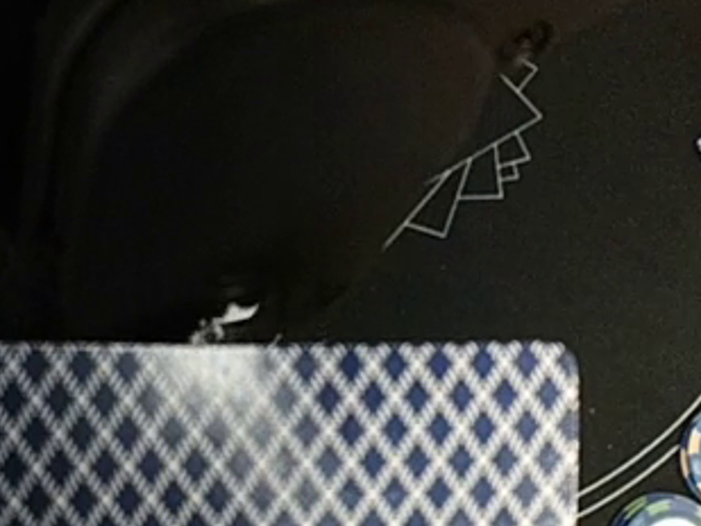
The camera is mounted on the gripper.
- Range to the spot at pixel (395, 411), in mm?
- From the viewpoint of this photo, the spot at pixel (395, 411) is 67 mm away.
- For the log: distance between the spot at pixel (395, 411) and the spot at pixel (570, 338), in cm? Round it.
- Going straight from the spot at pixel (395, 411) to the spot at pixel (570, 338) covers 22 cm.
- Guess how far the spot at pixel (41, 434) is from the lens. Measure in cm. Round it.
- Along the camera's viewing axis, the spot at pixel (41, 434) is 6 cm out.
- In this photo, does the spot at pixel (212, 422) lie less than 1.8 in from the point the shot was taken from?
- No.
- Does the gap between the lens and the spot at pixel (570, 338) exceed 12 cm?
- Yes.
